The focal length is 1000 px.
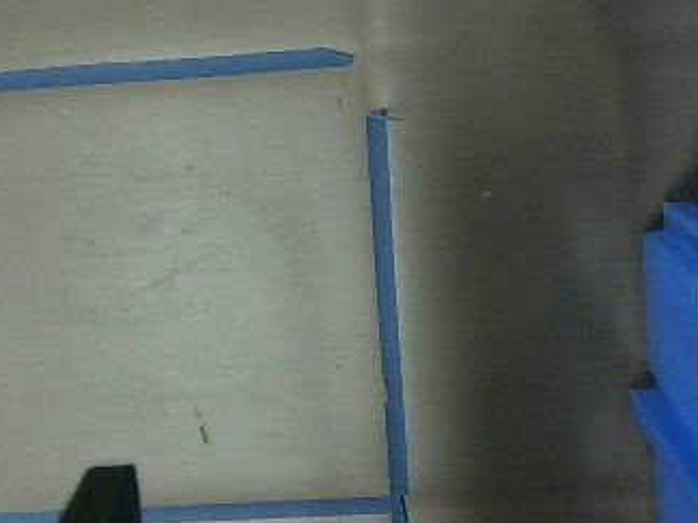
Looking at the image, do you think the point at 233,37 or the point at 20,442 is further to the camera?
the point at 20,442

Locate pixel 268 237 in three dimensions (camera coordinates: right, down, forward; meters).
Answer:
(-0.042, -0.012, 0.514)

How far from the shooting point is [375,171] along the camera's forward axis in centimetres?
50.2

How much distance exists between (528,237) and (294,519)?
0.199 m

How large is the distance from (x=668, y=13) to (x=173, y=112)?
24.9 centimetres

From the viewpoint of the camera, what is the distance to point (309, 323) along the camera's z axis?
52.5 centimetres

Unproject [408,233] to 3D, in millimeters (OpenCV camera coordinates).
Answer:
(30, -15, 509)

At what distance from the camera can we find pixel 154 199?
1.680 ft

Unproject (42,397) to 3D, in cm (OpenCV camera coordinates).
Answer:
(-16.5, 7.2, 54.4)

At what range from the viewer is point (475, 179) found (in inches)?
19.69

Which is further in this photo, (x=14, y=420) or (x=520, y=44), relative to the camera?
(x=14, y=420)

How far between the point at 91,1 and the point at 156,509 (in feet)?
0.900

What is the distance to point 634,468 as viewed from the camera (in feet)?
1.756

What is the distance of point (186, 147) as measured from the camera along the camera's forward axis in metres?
0.504

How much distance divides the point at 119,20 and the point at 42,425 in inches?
8.76

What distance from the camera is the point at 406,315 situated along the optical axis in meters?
0.521

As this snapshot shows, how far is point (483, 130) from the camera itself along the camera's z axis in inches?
19.43

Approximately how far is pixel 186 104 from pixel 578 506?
0.295 metres

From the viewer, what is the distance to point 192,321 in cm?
52.8

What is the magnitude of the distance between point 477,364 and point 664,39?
0.621ft

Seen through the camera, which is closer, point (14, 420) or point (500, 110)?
point (500, 110)
